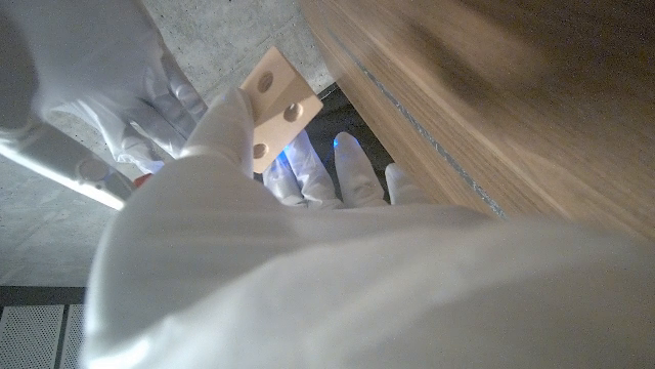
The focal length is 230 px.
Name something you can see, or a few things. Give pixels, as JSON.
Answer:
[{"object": "pale drilled wooden block", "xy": [274, 109]}]

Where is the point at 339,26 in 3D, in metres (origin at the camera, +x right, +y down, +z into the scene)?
(0.030, -0.268, 0.404)

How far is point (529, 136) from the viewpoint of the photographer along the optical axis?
0.152m

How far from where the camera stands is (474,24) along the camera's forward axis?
0.474 feet

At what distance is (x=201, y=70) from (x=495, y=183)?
75.0cm

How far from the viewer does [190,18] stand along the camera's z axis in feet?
1.871

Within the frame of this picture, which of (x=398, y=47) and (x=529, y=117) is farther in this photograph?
(x=398, y=47)

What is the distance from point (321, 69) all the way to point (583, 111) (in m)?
0.799

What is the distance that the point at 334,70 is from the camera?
671 mm

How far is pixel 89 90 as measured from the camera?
0.514ft

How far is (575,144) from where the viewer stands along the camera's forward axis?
4.94 inches

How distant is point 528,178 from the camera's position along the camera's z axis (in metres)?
0.174

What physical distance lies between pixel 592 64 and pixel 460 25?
0.264ft

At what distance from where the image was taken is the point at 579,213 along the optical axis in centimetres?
14.8

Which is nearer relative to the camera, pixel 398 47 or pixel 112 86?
pixel 112 86

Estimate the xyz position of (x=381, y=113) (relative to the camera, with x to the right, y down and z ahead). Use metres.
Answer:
(0.119, -0.144, 0.459)

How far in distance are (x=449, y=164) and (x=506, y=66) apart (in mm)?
166

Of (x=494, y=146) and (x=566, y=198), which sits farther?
(x=494, y=146)
